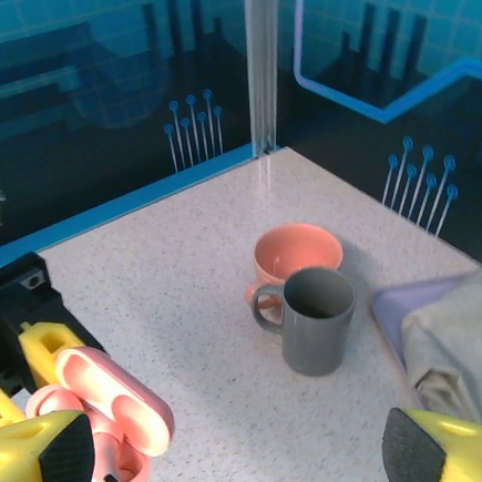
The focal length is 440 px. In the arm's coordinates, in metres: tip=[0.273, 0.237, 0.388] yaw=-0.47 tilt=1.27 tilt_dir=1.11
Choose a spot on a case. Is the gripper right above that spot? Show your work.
Case: pixel (111, 412)
Spot straight below the gripper: below the picture
Error right in the picture ≈ -0.054 m
Error up in the picture ≈ 0.046 m
Picture right, in the arm's axes = (cos(yaw), sin(yaw)) = (cos(-0.47), sin(-0.47)) = (0.892, -0.453)
Picture up, in the arm's axes = (-sin(yaw), cos(yaw)) = (0.453, 0.892)
Move = error right × picture right + error up × picture up = -0.054 × (0.892, -0.453) + 0.046 × (0.453, 0.892) = (-0.027, 0.065) m
Goal = tip + move = (0.273, 0.237) + (-0.027, 0.065) = (0.246, 0.302) m
Distance to move = √((-0.027)² + 0.065²) = 0.070 m
Lined up (within 0.02 m)? 0.070 ≥ 0.02, so no
